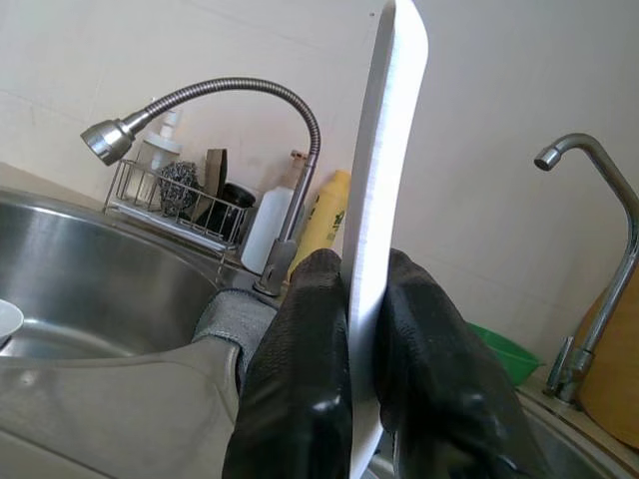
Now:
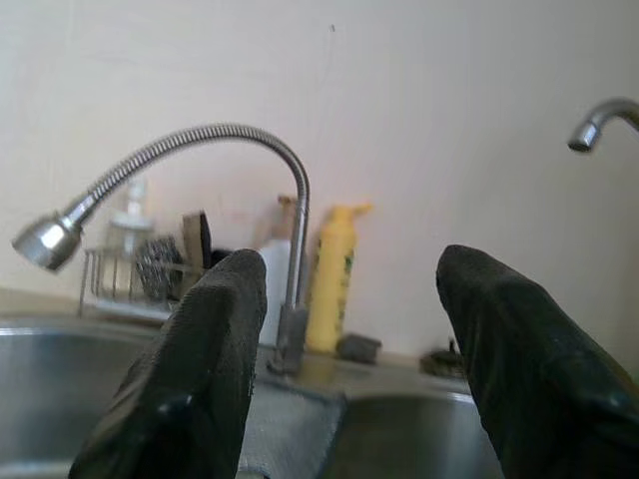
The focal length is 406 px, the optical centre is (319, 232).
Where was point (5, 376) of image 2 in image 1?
[39, 245]
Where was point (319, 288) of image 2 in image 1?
[309, 236]
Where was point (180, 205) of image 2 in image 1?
[206, 139]
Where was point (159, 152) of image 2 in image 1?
[207, 89]
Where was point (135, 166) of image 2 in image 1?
[186, 95]
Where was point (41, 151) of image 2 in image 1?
[93, 63]
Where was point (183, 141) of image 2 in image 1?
[227, 85]
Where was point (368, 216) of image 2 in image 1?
hidden
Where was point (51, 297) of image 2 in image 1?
[78, 193]
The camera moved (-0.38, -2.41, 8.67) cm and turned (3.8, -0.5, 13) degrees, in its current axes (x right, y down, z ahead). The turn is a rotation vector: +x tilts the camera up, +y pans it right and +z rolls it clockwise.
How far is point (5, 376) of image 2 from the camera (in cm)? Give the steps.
Match in image 1: (39, 245)
Lens distortion: small
Without the rotation = (39, 245) rotated by (-3.8, 0.5, -13) degrees = (55, 334)
Parallax in x = 55 - 5 = 50 px
Pixels from centre = 55 - 319 = -264 px
Depth = (focal length * move right - pixels from centre * move ahead) / parallax = (406 * (-0.38) - (-264) * 8.67) / 50 = (-154.28 - (-2288.88)) / 50 = 2134.6 / 50 = 42.7 cm
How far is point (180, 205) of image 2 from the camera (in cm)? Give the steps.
Match in image 1: (206, 139)
Lens distortion: small
Without the rotation = (206, 139) rotated by (-3.8, 0.5, -13) degrees = (196, 194)
Parallax in x = 196 - 180 = 16 px
Pixels from centre = 196 - 319 = -123 px
Depth = (focal length * move right - pixels from centre * move ahead) / parallax = (406 * (-0.38) - (-123) * 8.67) / 16 = (-154.28 - (-1066.41)) / 16 = 912.13 / 16 = 57.0 cm
